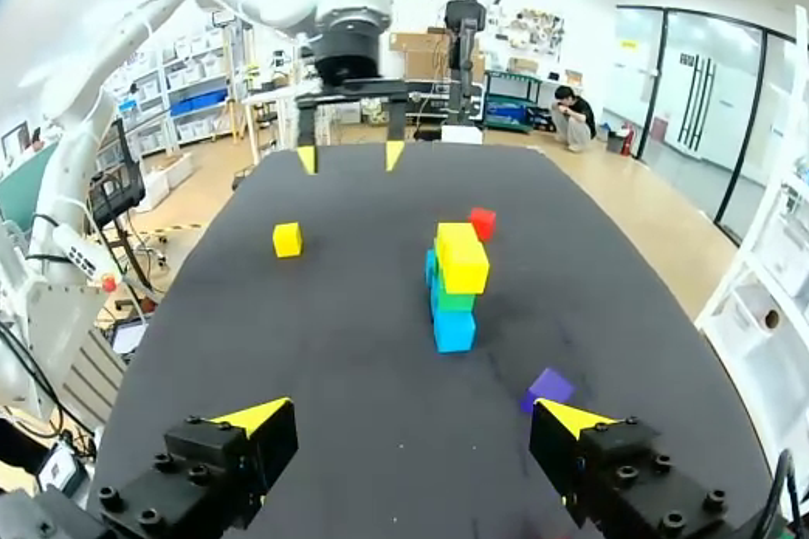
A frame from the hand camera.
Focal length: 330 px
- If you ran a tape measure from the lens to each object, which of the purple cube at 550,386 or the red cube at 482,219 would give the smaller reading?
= the purple cube
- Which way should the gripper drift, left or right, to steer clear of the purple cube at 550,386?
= left
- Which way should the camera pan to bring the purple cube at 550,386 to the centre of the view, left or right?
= right
